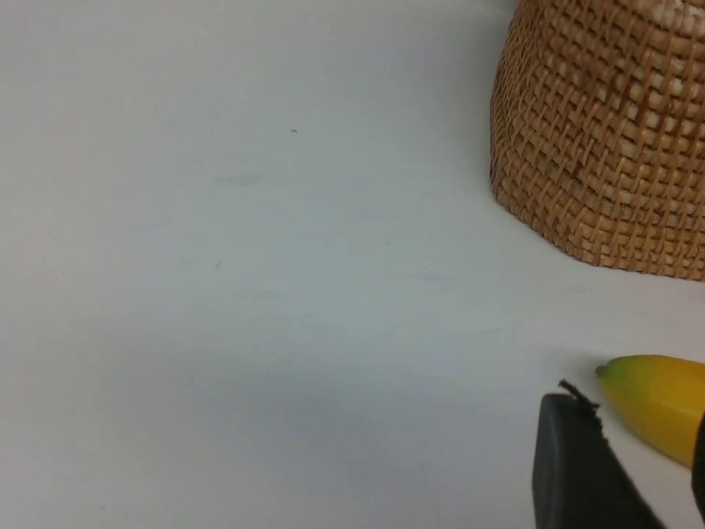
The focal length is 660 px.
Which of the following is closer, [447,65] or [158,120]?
[158,120]

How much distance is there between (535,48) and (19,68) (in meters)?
0.262

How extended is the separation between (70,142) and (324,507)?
0.700 feet

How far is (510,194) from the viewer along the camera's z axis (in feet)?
1.033

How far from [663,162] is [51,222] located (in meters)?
0.250

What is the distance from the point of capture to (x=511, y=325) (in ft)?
0.882

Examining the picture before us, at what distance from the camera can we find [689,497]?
0.715 ft

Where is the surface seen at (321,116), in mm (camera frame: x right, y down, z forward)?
(-17, -80, 359)

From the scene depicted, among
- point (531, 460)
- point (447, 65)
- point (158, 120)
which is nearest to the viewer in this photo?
point (531, 460)

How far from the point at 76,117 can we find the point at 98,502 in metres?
0.202

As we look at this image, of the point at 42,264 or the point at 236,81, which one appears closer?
the point at 42,264

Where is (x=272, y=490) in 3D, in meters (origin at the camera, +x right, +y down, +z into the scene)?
(-0.025, 0.071, 0.210)

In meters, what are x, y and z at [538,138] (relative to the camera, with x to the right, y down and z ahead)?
(0.082, -0.056, 0.291)

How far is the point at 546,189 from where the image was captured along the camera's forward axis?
29.4cm

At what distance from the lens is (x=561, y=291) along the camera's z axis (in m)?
0.286

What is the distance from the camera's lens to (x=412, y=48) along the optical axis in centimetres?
42.7

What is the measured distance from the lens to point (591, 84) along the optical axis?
260 mm

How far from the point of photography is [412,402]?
0.237 m

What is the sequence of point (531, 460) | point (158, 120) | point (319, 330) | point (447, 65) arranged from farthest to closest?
1. point (447, 65)
2. point (158, 120)
3. point (319, 330)
4. point (531, 460)

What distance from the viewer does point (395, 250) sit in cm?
29.3

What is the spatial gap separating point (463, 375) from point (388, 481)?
5.3 centimetres

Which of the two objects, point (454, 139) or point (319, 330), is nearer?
point (319, 330)
